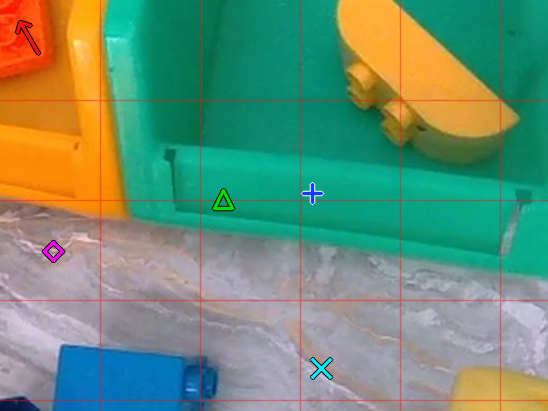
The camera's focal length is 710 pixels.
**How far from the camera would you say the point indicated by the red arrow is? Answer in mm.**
250 mm

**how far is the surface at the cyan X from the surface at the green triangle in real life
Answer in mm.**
66 mm

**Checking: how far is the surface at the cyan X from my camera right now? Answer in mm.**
230 mm

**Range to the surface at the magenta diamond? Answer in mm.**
249 mm

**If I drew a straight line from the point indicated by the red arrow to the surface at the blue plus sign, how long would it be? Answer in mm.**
134 mm

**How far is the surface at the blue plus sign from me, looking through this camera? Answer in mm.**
196 mm

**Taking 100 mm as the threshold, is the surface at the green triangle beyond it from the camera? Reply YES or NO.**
YES

